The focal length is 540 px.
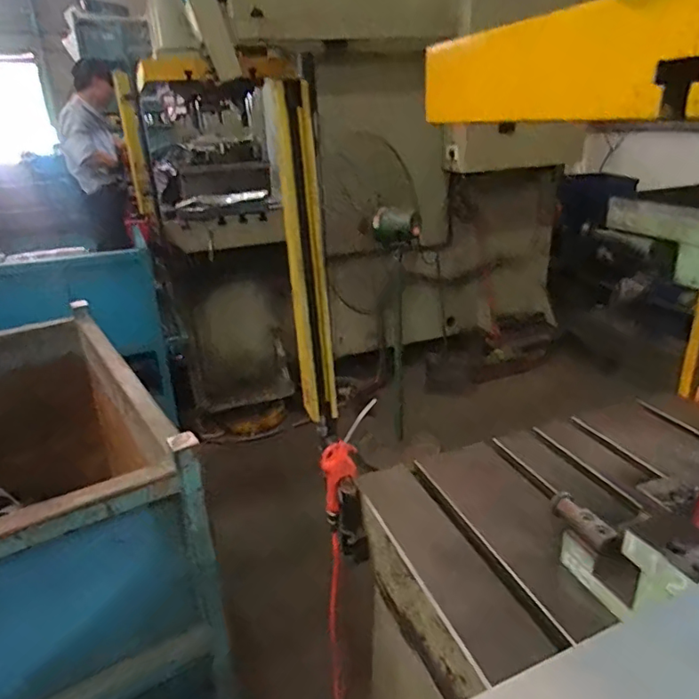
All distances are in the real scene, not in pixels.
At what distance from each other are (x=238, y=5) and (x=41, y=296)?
138.7 centimetres

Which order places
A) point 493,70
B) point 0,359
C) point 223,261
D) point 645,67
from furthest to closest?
point 223,261 → point 0,359 → point 493,70 → point 645,67

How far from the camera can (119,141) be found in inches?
92.69

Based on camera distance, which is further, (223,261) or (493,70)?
(223,261)

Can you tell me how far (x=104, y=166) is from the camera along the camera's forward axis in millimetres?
2416

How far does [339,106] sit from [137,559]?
7.273ft

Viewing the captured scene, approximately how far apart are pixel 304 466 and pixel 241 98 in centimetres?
173.8

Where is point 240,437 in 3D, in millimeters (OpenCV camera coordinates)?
(-569, 458, 2830)

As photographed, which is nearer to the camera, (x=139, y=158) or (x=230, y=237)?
(x=139, y=158)

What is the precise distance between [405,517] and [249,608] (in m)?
1.66

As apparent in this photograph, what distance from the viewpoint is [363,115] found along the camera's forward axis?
2622mm

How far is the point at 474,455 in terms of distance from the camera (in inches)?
45.58

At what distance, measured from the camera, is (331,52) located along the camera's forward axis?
7.850 feet

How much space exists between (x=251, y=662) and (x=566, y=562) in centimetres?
189.8

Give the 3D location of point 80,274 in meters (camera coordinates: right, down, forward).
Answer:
(-1.014, -0.283, 2.041)

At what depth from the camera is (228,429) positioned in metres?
2.87

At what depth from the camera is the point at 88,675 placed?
105.3 cm

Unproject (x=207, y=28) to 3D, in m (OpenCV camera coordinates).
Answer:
(-0.565, -1.276, 2.157)

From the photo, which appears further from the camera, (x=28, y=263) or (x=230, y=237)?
(x=230, y=237)

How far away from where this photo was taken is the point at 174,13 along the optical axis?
7.093ft

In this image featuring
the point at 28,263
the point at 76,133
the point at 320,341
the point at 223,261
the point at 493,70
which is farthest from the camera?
the point at 223,261

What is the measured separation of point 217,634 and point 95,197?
7.139 ft

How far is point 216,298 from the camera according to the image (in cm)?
274.1
